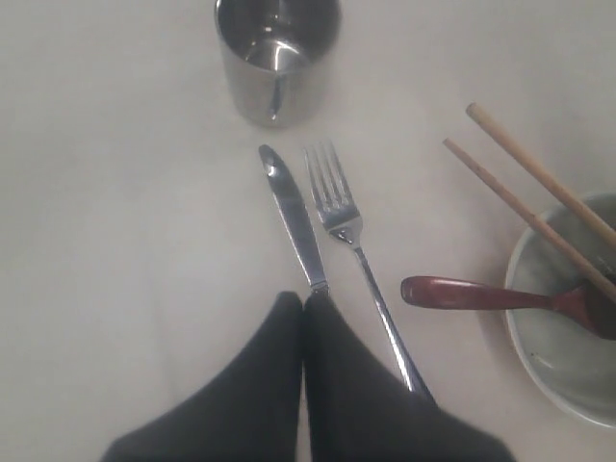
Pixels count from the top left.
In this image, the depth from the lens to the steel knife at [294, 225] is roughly 31.5 centimetres.
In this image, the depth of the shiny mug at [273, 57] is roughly 32.9 centimetres.
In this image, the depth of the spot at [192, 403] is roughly 6.7 centimetres.
